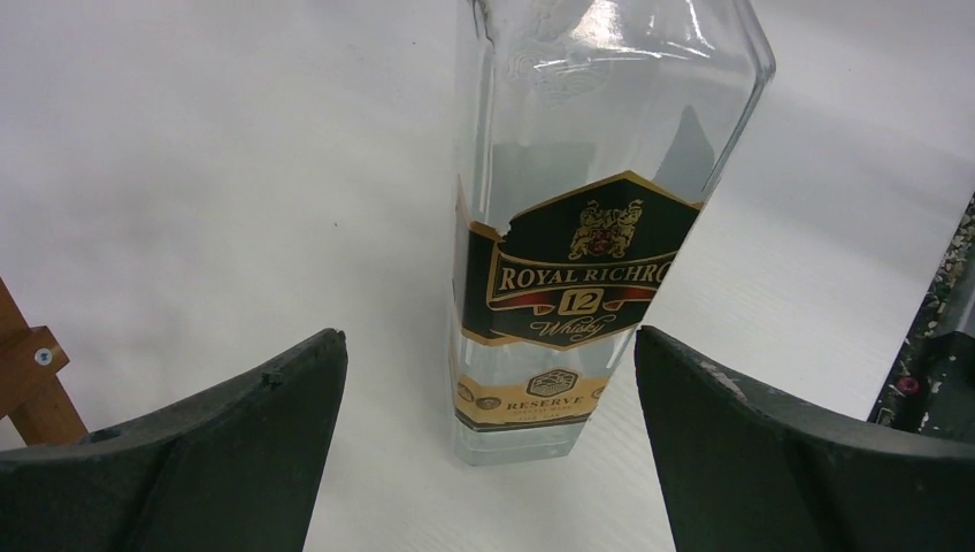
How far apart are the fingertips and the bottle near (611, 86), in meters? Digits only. 0.080
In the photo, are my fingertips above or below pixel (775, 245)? below
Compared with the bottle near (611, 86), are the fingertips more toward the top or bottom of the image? bottom
